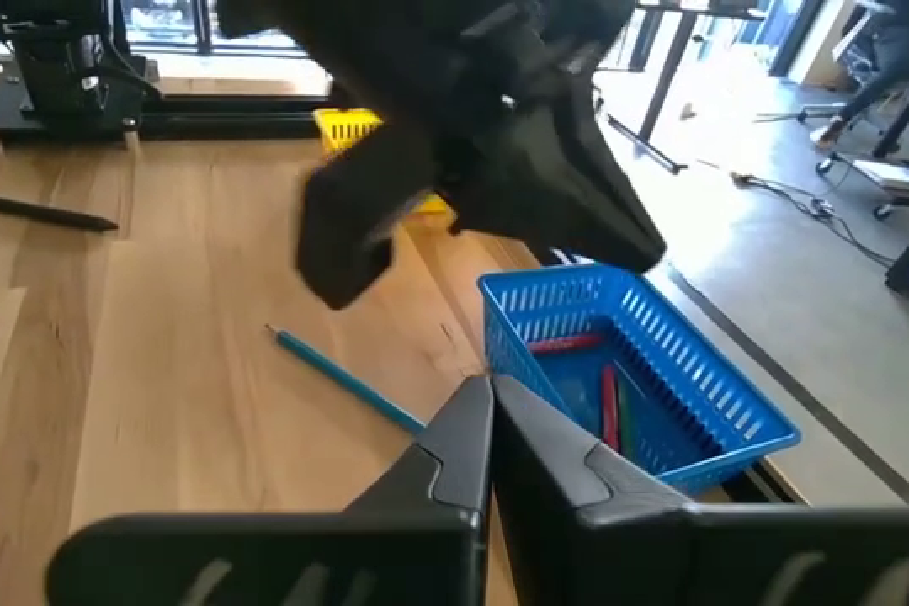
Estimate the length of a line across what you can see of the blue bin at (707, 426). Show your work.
Physical size ≈ 16.6 cm
Edges: (490, 274), (765, 453)
Apparent size = √((765 - 490)² + (453 - 274)²) = 328 px
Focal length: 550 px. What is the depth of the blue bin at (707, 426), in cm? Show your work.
Depth = focal length · physical size / apparent size = 550 · 16.6 / 328 = 27.8 cm
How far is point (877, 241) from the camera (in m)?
2.51
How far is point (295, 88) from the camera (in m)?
0.64
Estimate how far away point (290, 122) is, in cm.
55.8
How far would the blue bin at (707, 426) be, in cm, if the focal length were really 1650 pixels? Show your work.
Depth = focal length · physical size / apparent size = 1650 · 16.6 / 328 = 83.5 cm
